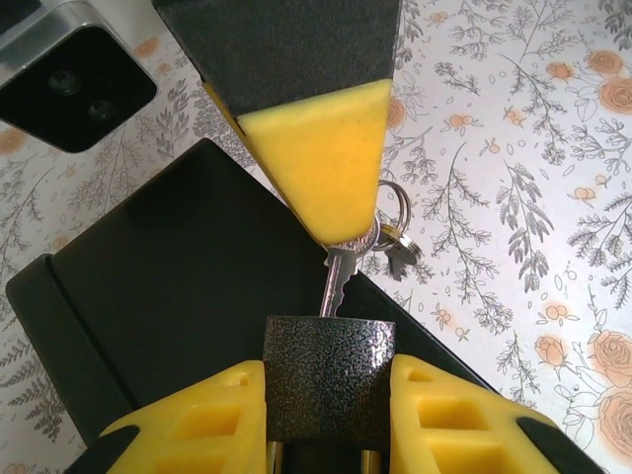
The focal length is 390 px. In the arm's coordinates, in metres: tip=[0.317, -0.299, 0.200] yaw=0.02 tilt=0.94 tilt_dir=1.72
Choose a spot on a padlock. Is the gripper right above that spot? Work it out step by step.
Padlock: pixel (329, 383)
Where the gripper would land: (326, 378)
Error right in the picture ~ 0.002 m
Error up in the picture ~ -0.002 m
Picture right, in the arm's axes = (cos(yaw), sin(yaw)) = (cos(0.02), sin(0.02)) = (1.000, 0.020)
Picture up, in the arm's axes = (-sin(yaw), cos(yaw)) = (-0.020, 1.000)
Move = error right * picture right + error up * picture up = 0.002 * (1.000, 0.020) + (-0.002) * (-0.020, 1.000) = (0.002, -0.002) m
Target = tip + move = (0.317, -0.299) + (0.002, -0.002) = (0.319, -0.301) m
Length of the move = sqrt(0.002**2 + (-0.002)**2) = 0.003 m
Lined up (within 0.02 m)? 0.003 < 0.02, so yes
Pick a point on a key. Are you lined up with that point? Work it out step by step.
Key: pixel (339, 281)
Where the gripper would land: (326, 378)
Error right in the picture ~ 0.004 m
Error up in the picture ~ 0.026 m
Picture right, in the arm's axes = (cos(yaw), sin(yaw)) = (cos(0.02), sin(0.02)) = (1.000, 0.020)
Picture up, in the arm's axes = (-sin(yaw), cos(yaw)) = (-0.020, 1.000)
Move = error right * picture right + error up * picture up = 0.004 * (1.000, 0.020) + 0.026 * (-0.020, 1.000) = (0.003, 0.026) m
Target = tip + move = (0.317, -0.299) + (0.003, 0.026) = (0.320, -0.273) m
Length of the move = sqrt(0.003**2 + 0.026**2) = 0.026 m
Lined up (within 0.02 m)? 0.026 >= 0.02, so no
